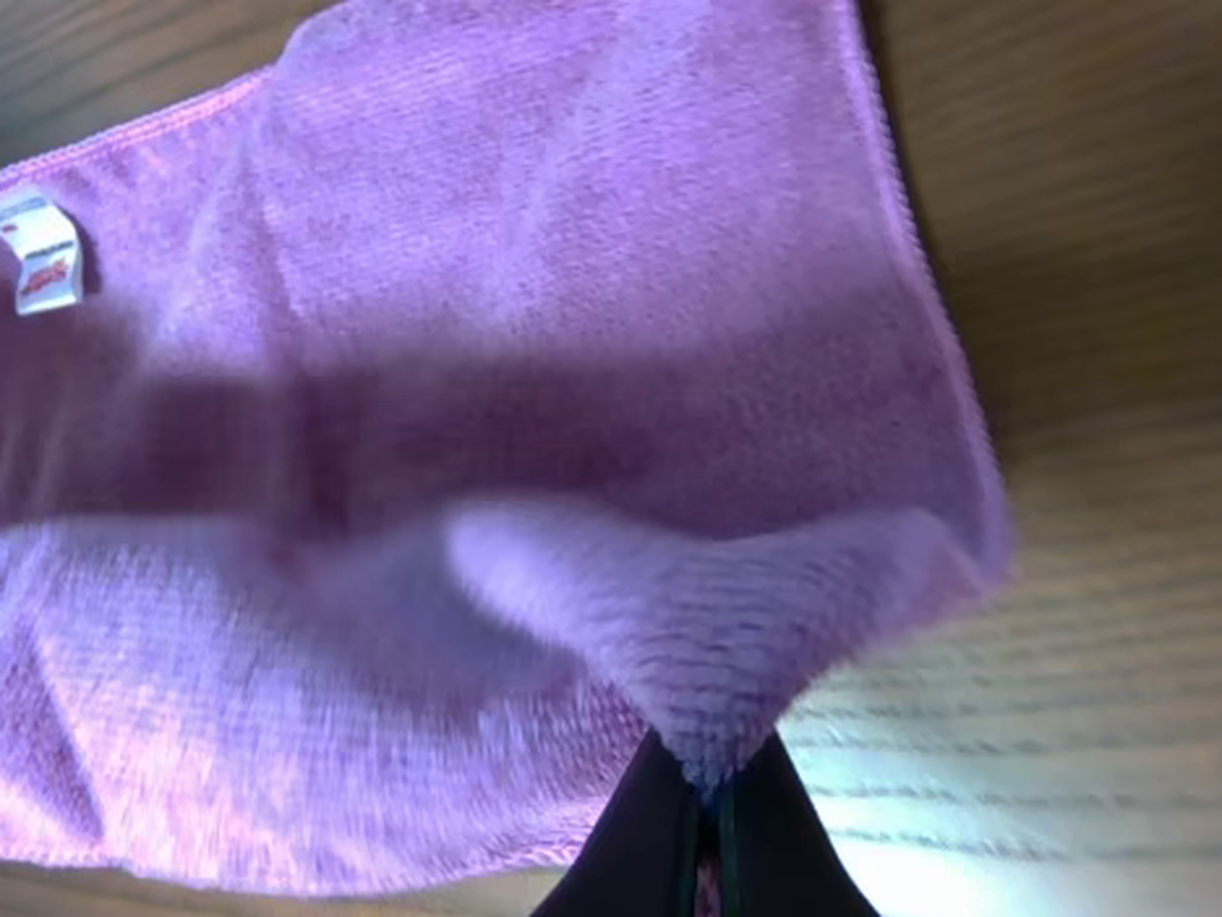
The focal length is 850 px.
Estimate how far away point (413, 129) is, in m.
0.200
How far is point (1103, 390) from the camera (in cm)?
15.0
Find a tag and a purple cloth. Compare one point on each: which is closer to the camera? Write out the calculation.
Tag: at (19, 212), depth ≈ 24.2 cm
Purple cloth: at (489, 455), depth ≈ 19.5 cm
Depths: 19.5 < 24.2
Answer: purple cloth
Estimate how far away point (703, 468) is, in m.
0.179
